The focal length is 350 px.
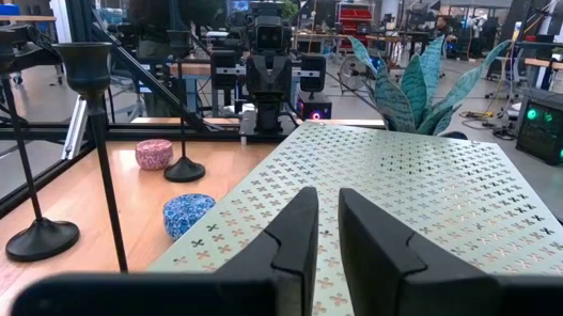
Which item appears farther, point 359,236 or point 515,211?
point 515,211

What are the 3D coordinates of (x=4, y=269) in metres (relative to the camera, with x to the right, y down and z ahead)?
(-0.282, 0.114, 0.371)

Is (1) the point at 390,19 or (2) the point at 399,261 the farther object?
(1) the point at 390,19

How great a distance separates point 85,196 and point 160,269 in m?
0.416

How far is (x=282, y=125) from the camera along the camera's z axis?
0.775 meters

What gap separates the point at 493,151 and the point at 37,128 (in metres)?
0.841

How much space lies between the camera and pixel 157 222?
0.456 m

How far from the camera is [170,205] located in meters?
0.419

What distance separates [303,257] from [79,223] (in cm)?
46.7

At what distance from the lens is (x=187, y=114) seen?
737mm

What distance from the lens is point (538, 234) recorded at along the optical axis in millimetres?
197

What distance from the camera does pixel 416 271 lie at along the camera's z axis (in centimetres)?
5.9

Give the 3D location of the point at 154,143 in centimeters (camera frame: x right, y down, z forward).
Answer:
(-22.2, -2.6, 61.9)

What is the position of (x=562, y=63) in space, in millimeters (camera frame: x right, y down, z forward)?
(2482, -833, 2885)

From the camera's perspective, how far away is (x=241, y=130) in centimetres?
74.6

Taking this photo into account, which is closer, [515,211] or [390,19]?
[515,211]

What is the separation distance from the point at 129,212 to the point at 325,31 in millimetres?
5040

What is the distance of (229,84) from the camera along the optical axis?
0.624 metres

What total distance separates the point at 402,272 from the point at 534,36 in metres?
4.445

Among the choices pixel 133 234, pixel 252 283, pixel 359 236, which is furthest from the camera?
pixel 133 234

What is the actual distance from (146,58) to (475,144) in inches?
75.62

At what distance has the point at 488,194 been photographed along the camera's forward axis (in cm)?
24.3

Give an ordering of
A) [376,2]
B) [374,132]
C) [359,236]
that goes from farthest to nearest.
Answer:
[376,2], [374,132], [359,236]
